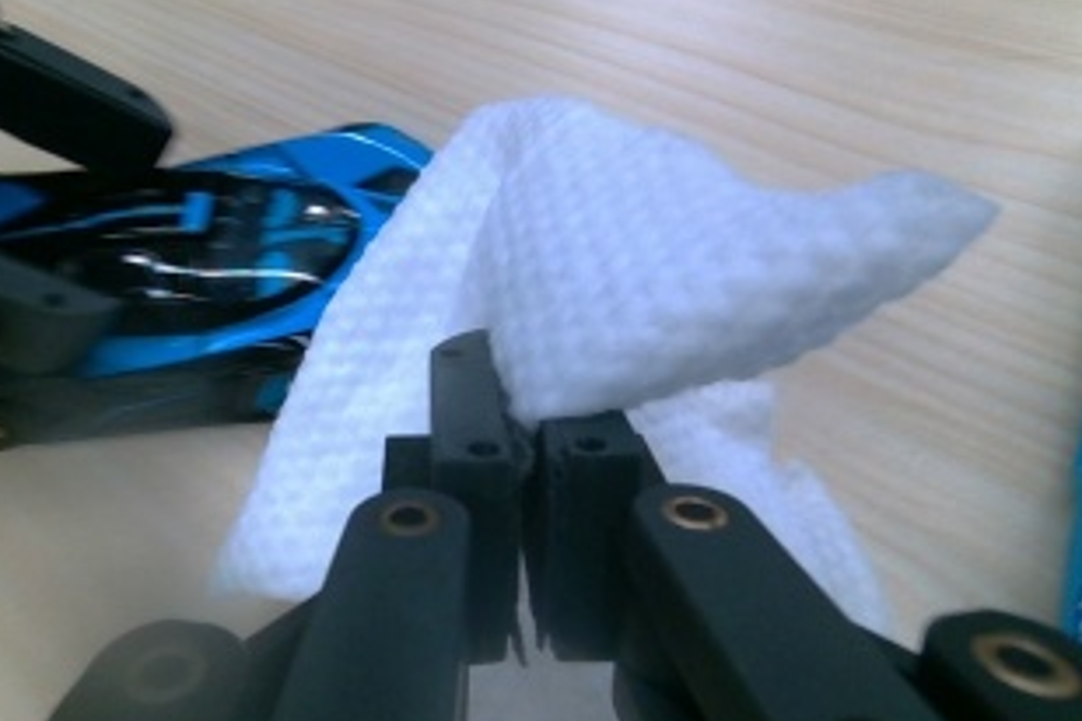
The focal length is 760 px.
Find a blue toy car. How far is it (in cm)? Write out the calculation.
Pixel: (222, 239)
Endpoints: (106, 179), (127, 430)
Size in pixels = √((127 − 106)² + (430 − 179)²) = 252 px
True size ≈ 5.5 cm
Depth = focal length × true size / size in pixels = 760 × 5.5 / 252 = 16.6 cm
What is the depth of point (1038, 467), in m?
0.134
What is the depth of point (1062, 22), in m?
0.198
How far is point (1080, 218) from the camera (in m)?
0.162
